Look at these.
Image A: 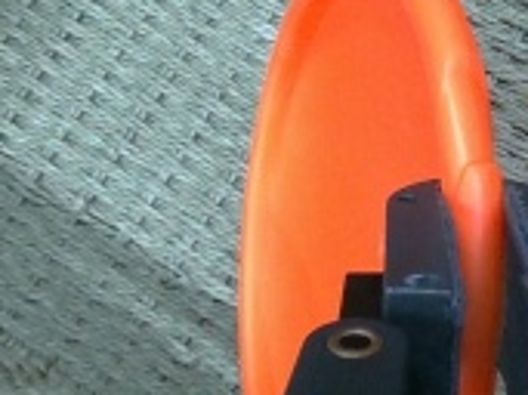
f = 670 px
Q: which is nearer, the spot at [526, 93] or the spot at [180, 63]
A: spot at [526, 93]
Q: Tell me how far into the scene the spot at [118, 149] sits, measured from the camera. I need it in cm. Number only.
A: 30.5
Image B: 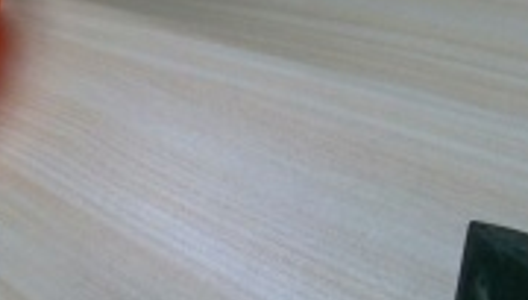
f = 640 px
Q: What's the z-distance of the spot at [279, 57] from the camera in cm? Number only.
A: 19.7
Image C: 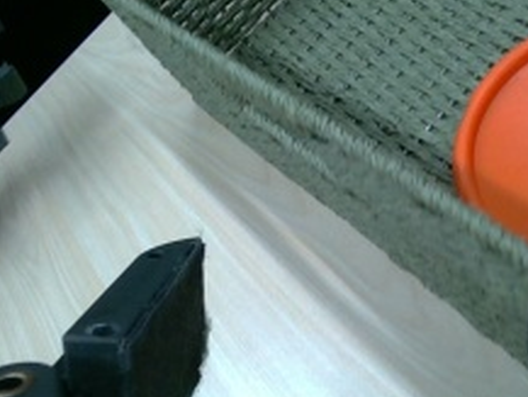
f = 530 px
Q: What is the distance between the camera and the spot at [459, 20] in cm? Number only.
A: 32.4
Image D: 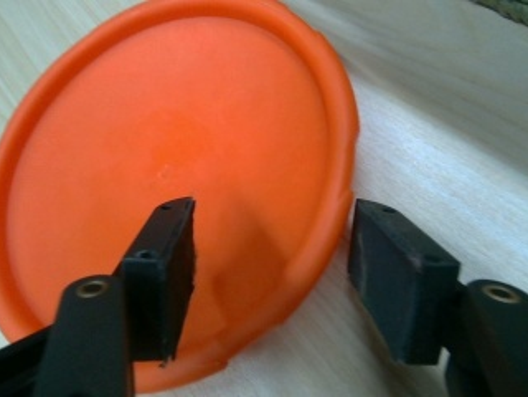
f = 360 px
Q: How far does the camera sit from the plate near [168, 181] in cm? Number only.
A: 13.8
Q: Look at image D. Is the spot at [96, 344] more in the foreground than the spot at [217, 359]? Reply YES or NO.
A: YES
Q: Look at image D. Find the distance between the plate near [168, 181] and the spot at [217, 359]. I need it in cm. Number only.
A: 6.9
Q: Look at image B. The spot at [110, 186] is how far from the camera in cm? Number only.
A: 17.4
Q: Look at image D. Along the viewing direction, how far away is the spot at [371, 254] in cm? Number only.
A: 8.3
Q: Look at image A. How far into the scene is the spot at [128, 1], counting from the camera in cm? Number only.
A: 32.0
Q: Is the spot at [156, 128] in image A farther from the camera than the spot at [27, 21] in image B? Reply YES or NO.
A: YES
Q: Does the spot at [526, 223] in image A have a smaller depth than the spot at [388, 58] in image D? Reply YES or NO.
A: YES
